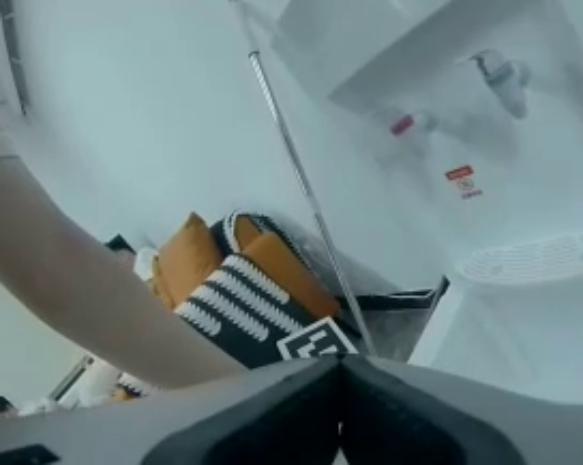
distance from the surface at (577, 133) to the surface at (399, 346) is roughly 935 millimetres
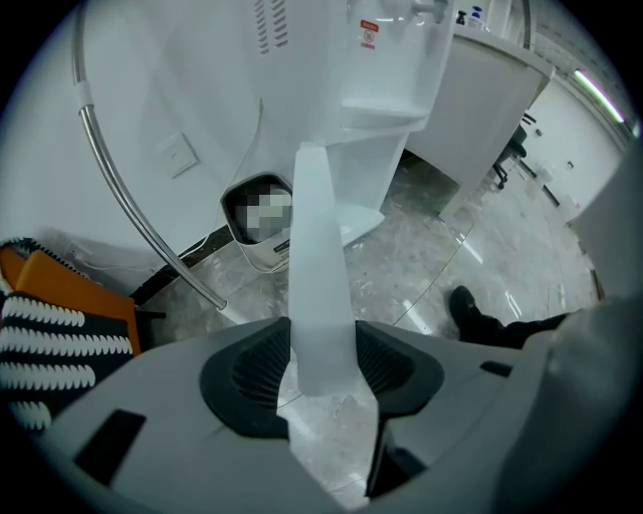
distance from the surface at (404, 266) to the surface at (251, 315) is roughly 573 millimetres
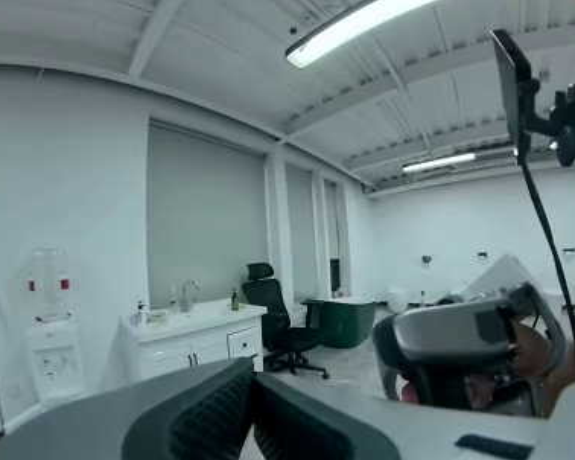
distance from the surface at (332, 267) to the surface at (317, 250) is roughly 501 millimetres
